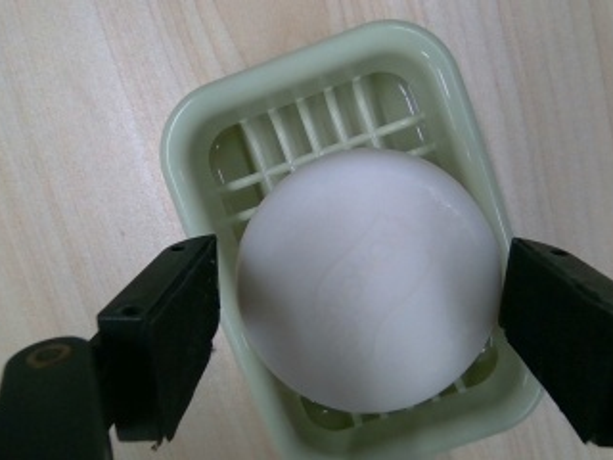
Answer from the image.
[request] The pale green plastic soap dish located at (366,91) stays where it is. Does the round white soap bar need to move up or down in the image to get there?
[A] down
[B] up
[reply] [B]
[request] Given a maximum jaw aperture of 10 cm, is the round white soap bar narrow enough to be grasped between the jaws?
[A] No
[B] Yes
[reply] [B]
